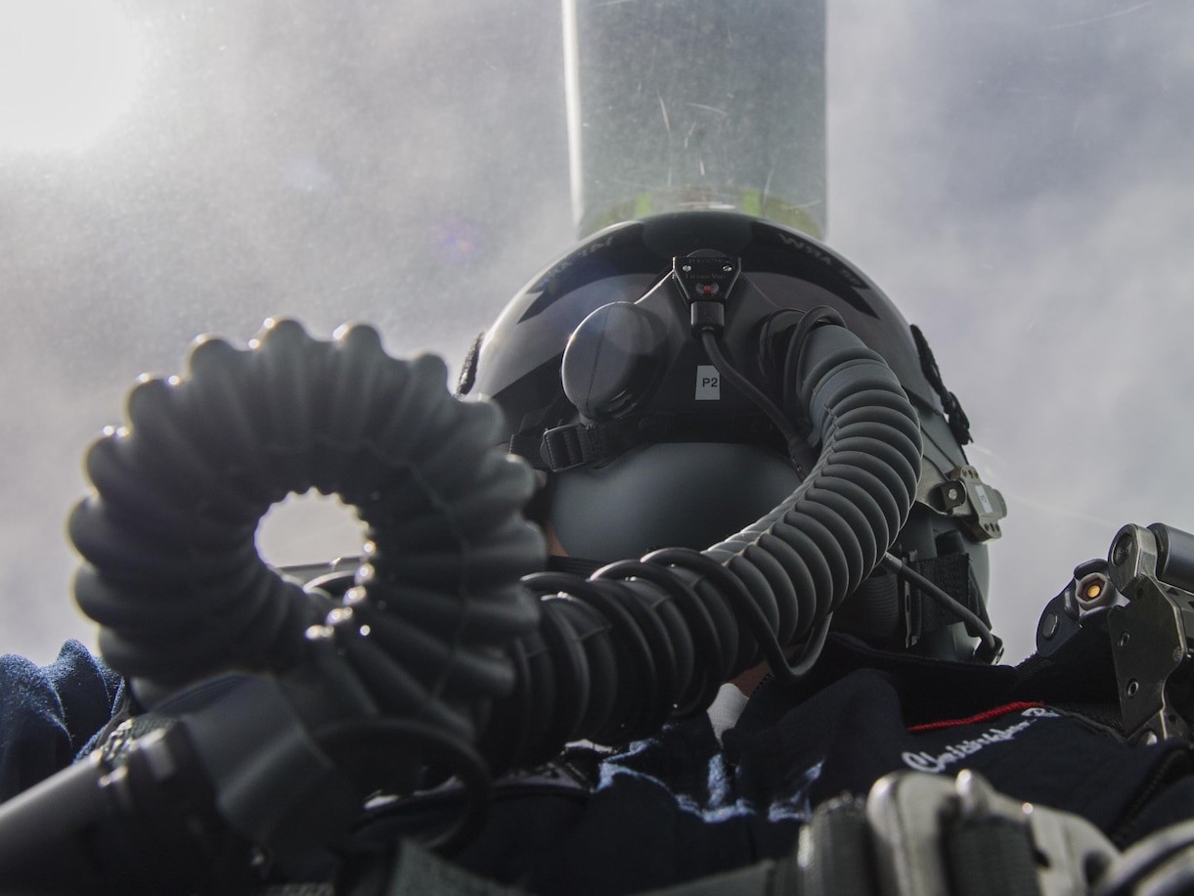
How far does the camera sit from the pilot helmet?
61.4 cm
